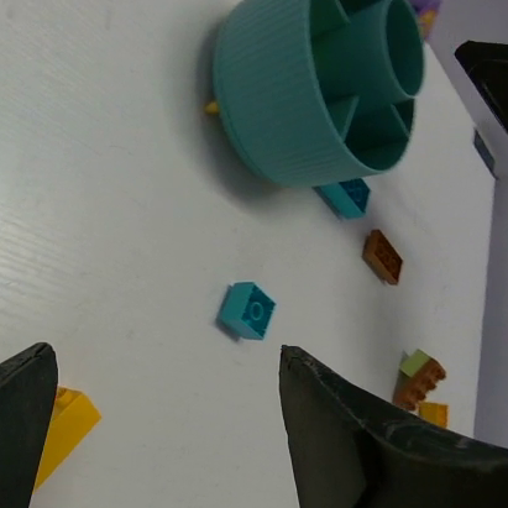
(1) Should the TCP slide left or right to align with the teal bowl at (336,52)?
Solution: right
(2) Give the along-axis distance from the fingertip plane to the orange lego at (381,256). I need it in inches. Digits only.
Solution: 11.0
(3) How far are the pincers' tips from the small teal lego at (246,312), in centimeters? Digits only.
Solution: 21.1
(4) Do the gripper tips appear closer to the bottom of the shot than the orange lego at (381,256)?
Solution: yep
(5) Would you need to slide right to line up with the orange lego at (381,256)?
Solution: yep
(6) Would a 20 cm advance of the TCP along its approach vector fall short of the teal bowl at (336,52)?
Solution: yep
